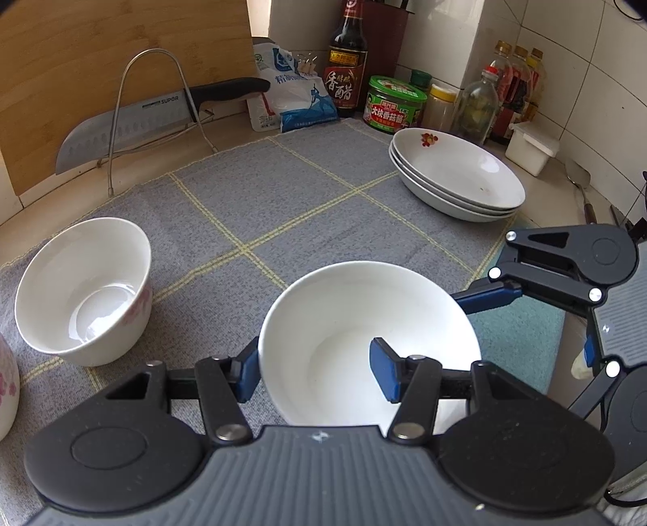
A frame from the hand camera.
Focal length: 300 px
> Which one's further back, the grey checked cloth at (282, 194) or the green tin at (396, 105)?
The green tin
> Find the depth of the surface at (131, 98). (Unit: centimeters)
~24.8 centimeters
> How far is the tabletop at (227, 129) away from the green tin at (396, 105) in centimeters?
~27.2 centimeters
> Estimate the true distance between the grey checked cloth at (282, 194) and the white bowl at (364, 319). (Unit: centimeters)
~17.8 centimeters
